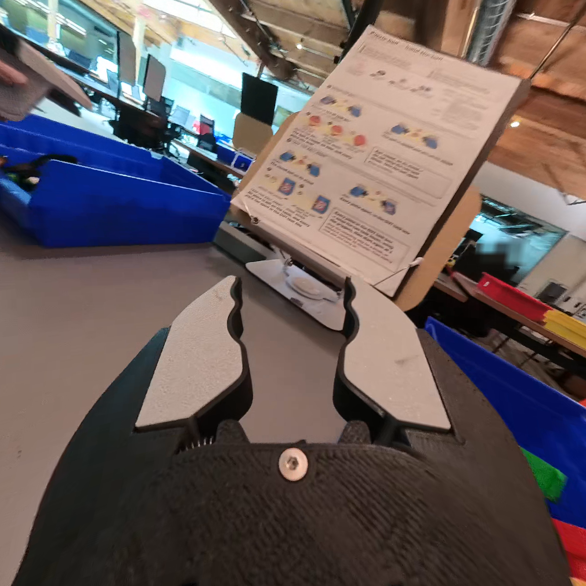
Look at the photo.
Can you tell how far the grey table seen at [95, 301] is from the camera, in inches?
The grey table seen at [95, 301] sits about 9.8 inches away.

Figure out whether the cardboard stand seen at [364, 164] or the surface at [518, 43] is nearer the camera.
The cardboard stand seen at [364, 164] is the nearer one.

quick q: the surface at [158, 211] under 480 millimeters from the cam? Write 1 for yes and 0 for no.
1

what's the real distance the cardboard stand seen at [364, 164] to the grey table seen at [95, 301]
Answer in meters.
Looks like 0.400 meters.

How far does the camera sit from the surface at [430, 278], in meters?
Roughly 0.344 meters from the viewpoint.

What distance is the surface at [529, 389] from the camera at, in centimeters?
32.2 centimeters.

